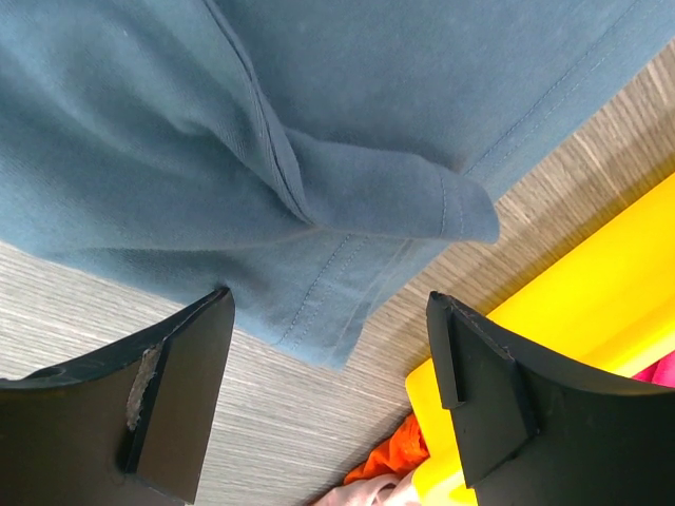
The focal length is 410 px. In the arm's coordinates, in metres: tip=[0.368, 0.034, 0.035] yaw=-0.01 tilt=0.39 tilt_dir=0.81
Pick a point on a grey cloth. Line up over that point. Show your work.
Grey cloth: pixel (291, 152)
Where the gripper would land: (322, 279)
Gap right in the picture ≈ -0.011 m
Gap up in the picture ≈ 0.055 m
Picture right, in the arm's axes = (cos(yaw), sin(yaw)) = (cos(-0.01), sin(-0.01)) = (1.000, -0.010)
Picture up, in the arm's axes = (-sin(yaw), cos(yaw)) = (0.010, 1.000)
Move = gap right * picture right + gap up * picture up = -0.011 * (1.000, -0.010) + 0.055 * (0.010, 1.000) = (-0.010, 0.055) m
New position = tip + move = (0.368, 0.034) + (-0.010, 0.055) = (0.358, 0.089) m
Length of the move = sqrt((-0.010)^2 + 0.055^2) = 0.056 m
Lined up before moving (within 0.02 m)? 0.056 >= 0.02, so no
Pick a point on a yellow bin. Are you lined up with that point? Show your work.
Yellow bin: pixel (601, 308)
Where the gripper would land: (322, 279)
Gap right in the picture ≈ 0.105 m
Gap up in the picture ≈ -0.011 m
Picture right, in the arm's axes = (cos(yaw), sin(yaw)) = (cos(-0.01), sin(-0.01)) = (1.000, -0.010)
Picture up, in the arm's axes = (-sin(yaw), cos(yaw)) = (0.010, 1.000)
Move = gap right * picture right + gap up * picture up = 0.105 * (1.000, -0.010) + (-0.011) * (0.010, 1.000) = (0.105, -0.012) m
New position = tip + move = (0.368, 0.034) + (0.105, -0.012) = (0.473, 0.022) m
Length of the move = sqrt(0.105^2 + (-0.012)^2) = 0.106 m
Lined up (within 0.02 m)? 0.106 >= 0.02, so no
